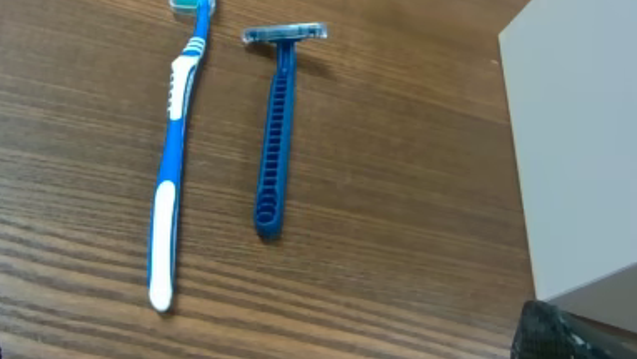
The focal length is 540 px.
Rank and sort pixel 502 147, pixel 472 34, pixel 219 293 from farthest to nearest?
pixel 472 34
pixel 502 147
pixel 219 293

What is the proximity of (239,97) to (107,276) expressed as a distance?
107mm

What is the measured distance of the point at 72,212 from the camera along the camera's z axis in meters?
0.202

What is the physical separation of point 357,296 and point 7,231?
14.0 centimetres

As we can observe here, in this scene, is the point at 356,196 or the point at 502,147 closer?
the point at 356,196

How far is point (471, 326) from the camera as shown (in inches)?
9.75

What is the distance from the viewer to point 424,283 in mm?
249

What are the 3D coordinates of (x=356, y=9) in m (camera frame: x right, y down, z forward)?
(0.022, -0.104, 0.328)

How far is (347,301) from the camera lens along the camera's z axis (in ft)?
0.755

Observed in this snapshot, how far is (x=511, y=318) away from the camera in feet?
0.847

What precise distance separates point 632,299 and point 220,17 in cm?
23.3

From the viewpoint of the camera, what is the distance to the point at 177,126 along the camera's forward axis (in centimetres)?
22.8

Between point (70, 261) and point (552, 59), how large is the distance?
26.3 cm

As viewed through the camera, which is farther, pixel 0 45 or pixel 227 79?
pixel 227 79

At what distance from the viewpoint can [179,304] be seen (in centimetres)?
20.2

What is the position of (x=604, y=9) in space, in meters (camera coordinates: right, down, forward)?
(0.141, -0.085, 0.277)

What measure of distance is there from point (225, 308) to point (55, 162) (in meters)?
0.089

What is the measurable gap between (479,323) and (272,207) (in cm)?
10.5

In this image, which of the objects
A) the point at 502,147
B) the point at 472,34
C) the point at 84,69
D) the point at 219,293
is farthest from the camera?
the point at 472,34

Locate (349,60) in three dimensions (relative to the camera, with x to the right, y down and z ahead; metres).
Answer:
(0.017, -0.066, 0.302)

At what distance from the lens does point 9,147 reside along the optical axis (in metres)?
0.204

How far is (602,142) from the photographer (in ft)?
0.835

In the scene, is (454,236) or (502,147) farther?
(502,147)
